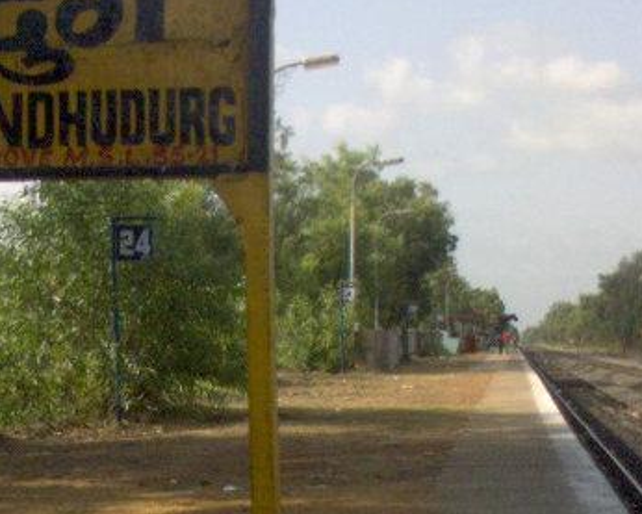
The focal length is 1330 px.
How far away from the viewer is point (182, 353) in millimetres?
20193

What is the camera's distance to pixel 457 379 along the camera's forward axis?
42909 mm

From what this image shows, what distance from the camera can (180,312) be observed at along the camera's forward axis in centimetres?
2009

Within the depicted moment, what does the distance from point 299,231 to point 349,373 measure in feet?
33.5

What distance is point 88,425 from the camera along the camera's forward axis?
19.3 m

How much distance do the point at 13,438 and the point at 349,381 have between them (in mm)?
21585

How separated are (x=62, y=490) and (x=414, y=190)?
217 ft

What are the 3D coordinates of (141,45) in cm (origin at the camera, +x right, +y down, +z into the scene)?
(-122, -144, 903)

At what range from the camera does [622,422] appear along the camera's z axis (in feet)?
91.4

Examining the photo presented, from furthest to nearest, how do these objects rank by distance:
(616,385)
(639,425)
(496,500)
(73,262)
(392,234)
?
(392,234), (616,385), (639,425), (73,262), (496,500)

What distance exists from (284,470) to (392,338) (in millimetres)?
41184

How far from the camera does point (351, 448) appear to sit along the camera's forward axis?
16945 mm

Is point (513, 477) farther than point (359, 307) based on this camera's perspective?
No

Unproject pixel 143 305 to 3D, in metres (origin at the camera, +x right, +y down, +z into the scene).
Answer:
(-2.64, 0.72, 19.71)

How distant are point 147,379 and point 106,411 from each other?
30.6 inches

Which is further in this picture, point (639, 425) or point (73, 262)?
point (639, 425)

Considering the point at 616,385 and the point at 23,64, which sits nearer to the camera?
the point at 23,64

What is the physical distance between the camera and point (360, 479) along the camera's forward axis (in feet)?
44.3

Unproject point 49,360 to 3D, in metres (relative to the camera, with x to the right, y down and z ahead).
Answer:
(-4.05, 1.55, 19.64)

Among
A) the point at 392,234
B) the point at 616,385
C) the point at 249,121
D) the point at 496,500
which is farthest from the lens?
the point at 392,234

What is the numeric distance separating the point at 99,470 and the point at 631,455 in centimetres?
963

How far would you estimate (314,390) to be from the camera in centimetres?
3224

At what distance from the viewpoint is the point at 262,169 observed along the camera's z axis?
8833mm
